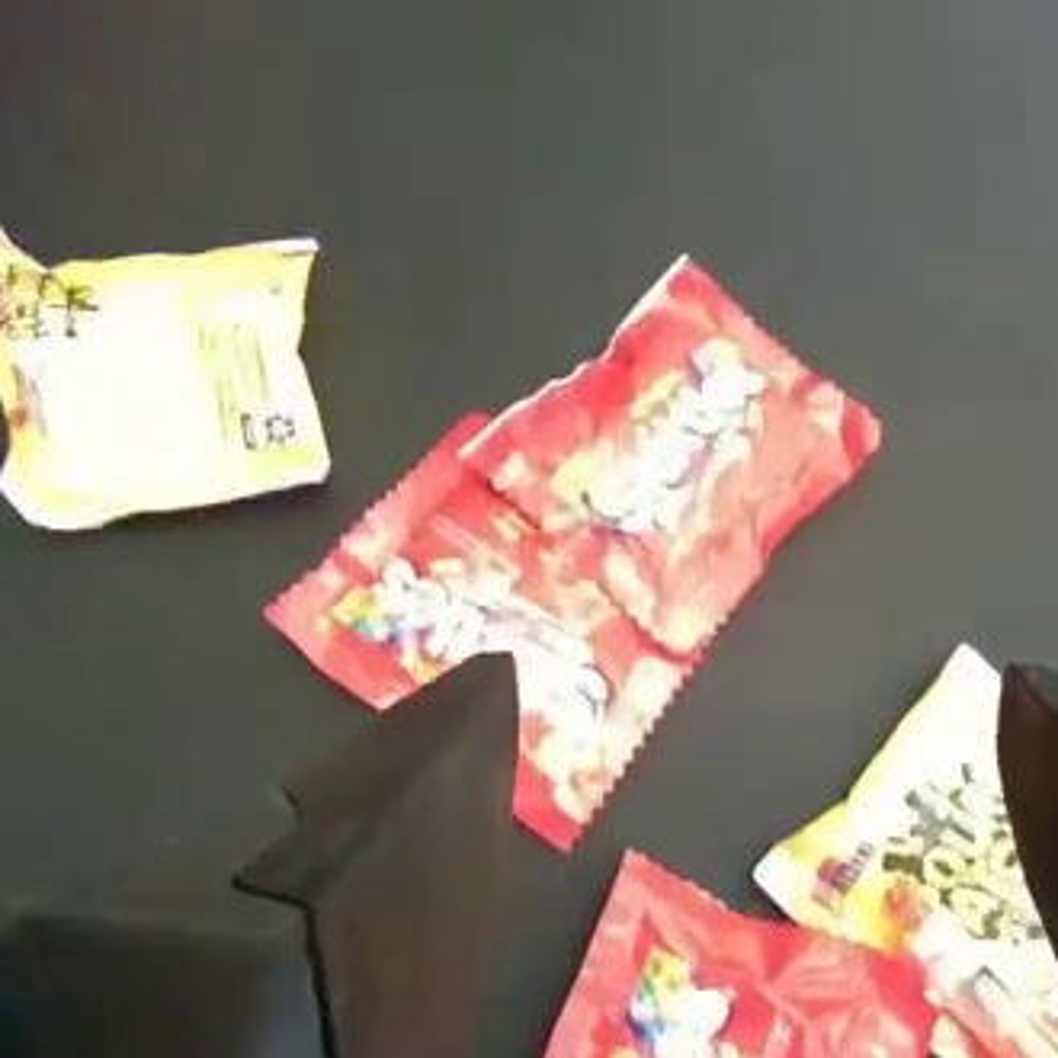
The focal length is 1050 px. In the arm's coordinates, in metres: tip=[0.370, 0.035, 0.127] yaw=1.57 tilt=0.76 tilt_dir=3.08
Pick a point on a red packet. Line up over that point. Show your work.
Red packet: pixel (591, 549)
Spot straight below the gripper: (690, 836)
Gap right in the image ≈ -0.024 m
Gap up in the image ≈ 0.063 m
Image right, in the arm's axes = (cos(yaw), sin(yaw)) = (cos(1.57), sin(1.57)) = (0.001, 1.000)
Image up, in the arm's axes = (-sin(yaw), cos(yaw)) = (-1.000, 0.001)
Move = gap right × image right + gap up × image up = -0.024 × (0.001, 1.000) + 0.063 × (-1.000, 0.001) = (-0.063, -0.024) m
Goal = tip + move = (0.370, 0.035) + (-0.063, -0.024) = (0.307, 0.011) m
Distance to move = √((-0.063)² + (-0.024)²) = 0.067 m
Lined up to begin with (within 0.02 m)? 0.067 ≥ 0.02, so no
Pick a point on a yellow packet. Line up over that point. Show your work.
Yellow packet: pixel (155, 373)
Spot straight below the gripper: (690, 836)
Gap right in the image ≈ -0.125 m
Gap up in the image ≈ 0.098 m
Image right, in the arm's axes = (cos(yaw), sin(yaw)) = (cos(1.57), sin(1.57)) = (0.001, 1.000)
Image up, in the arm's axes = (-sin(yaw), cos(yaw)) = (-1.000, 0.001)
Move = gap right × image right + gap up × image up = -0.125 × (0.001, 1.000) + 0.098 × (-1.000, 0.001) = (-0.098, -0.125) m
Goal = tip + move = (0.370, 0.035) + (-0.098, -0.125) = (0.272, -0.090) m
Distance to move = √((-0.098)² + (-0.125)²) = 0.159 m
Lined up to begin with (within 0.02 m)? 0.159 ≥ 0.02, so no
